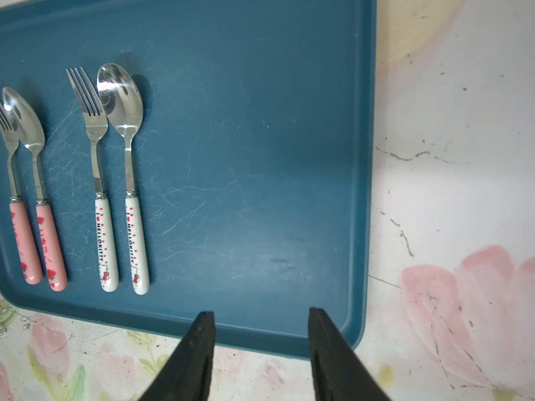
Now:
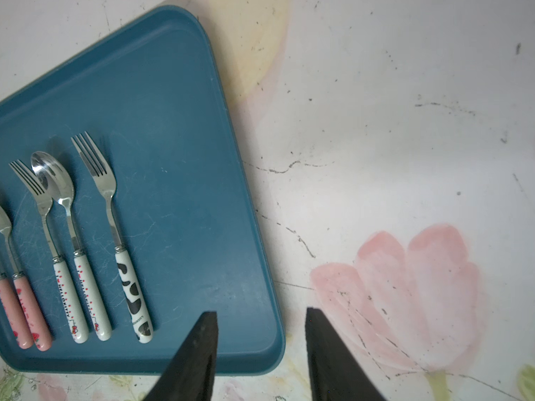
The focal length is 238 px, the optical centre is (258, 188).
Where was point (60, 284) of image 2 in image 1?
[99, 223]
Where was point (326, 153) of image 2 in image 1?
[463, 152]
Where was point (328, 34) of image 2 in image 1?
[510, 23]
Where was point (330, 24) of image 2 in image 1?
[516, 12]
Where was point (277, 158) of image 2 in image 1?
[405, 143]
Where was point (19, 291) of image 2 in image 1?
[40, 220]
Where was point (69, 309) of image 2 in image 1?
[105, 252]
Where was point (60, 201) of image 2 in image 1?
[121, 130]
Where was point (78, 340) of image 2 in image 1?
[107, 288]
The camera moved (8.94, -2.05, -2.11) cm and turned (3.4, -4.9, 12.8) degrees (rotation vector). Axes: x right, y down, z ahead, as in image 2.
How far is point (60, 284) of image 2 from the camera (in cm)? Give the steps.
In image 1: (99, 223)
Lens distortion: small, but non-square pixels can throw off triangulation
Depth ~ 24.2 cm
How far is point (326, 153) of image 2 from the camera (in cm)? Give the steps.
In image 1: (463, 152)
Lens distortion: small
With the camera's turn undone = (463, 152) rotated by (-3.4, 4.9, -12.8) degrees = (485, 114)
Parallax in x = 485 - 326 = 159 px
Pixels from centre = 485 - 258 = 227 px
Depth = (focal length * move right - pixels from centre * move ahead) / parallax = (238 * 8.94 - 227 * (-2.11)) / 159 = (2127.72 - (-478.97)) / 159 = 2606.69 / 159 = 16.4 cm
